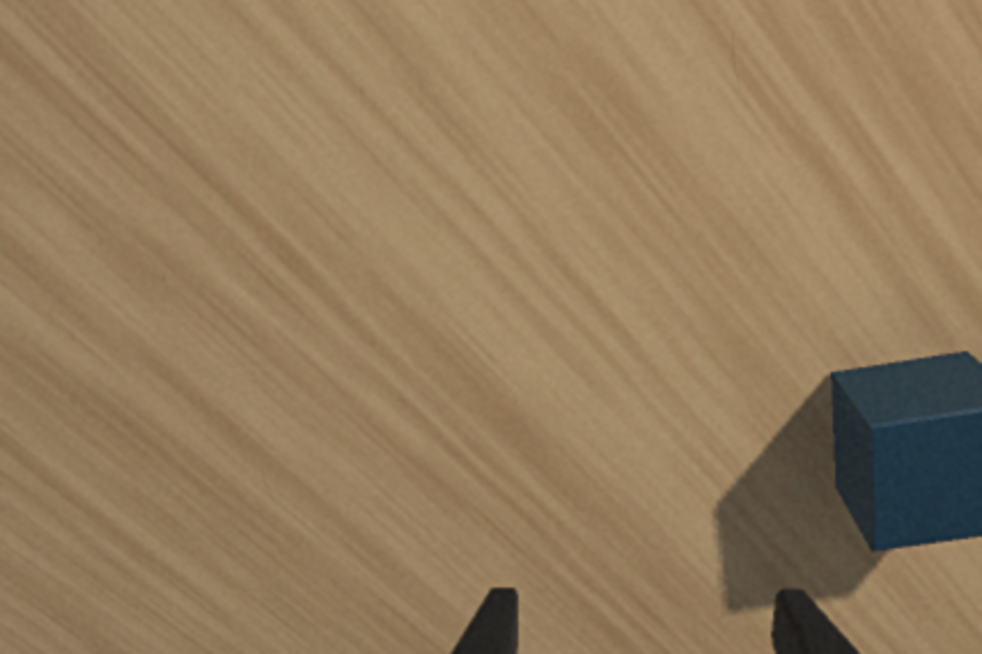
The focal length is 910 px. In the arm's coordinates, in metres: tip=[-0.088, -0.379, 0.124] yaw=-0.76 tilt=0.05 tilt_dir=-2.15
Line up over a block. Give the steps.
Block: at (928, 450)
Spot straight below the gripper: (603, 295)
Error right in the picture: about 0.085 m
Error up in the picture: about -0.031 m
Picture right, in the arm's axes = (cos(yaw), sin(yaw)) = (cos(-0.76), sin(-0.76)) = (0.725, -0.689)
Picture up, in the arm's axes = (-sin(yaw), cos(yaw)) = (0.689, 0.725)
Move = error right * picture right + error up * picture up = 0.085 * (0.725, -0.689) + (-0.031) * (0.689, 0.725) = (0.040, -0.081) m
Goal = tip + move = (-0.088, -0.379) + (0.040, -0.081) = (-0.048, -0.460) m
Length of the move = sqrt(0.040^2 + (-0.081)^2) = 0.090 m
Lined up to begin with (within 0.02 m)? 0.090 >= 0.02, so no
